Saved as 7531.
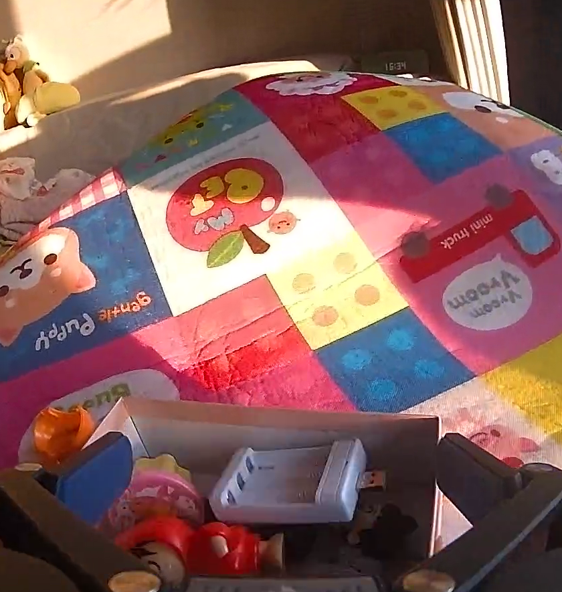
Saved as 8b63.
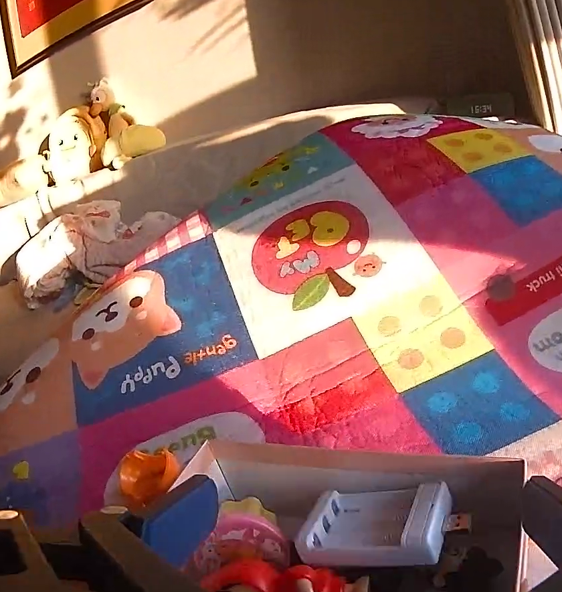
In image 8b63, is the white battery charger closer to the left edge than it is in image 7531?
no
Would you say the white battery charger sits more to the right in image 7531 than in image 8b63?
no
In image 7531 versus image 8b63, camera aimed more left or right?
right
